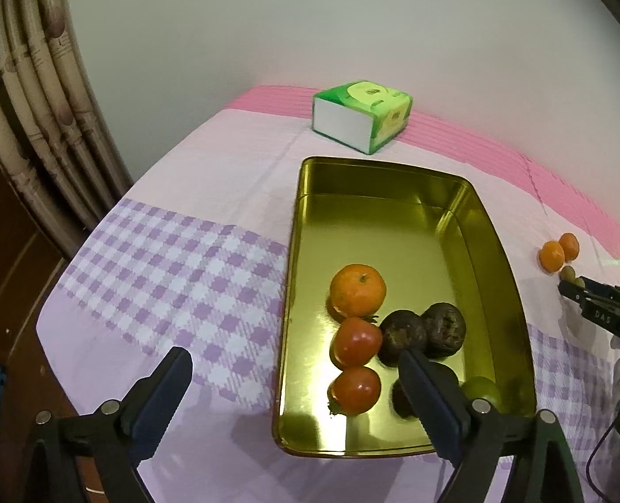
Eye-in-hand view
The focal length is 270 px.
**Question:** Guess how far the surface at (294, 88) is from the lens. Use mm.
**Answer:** approximately 487 millimeters

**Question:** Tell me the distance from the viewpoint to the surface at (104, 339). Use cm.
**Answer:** approximately 17.7 centimeters

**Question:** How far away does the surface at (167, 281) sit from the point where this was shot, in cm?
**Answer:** approximately 21.4 centimeters

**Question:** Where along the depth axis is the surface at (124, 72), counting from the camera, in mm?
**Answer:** approximately 528 millimeters

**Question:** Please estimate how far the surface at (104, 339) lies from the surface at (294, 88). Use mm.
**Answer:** approximately 533 millimeters

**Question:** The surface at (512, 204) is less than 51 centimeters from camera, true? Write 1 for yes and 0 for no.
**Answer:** 1

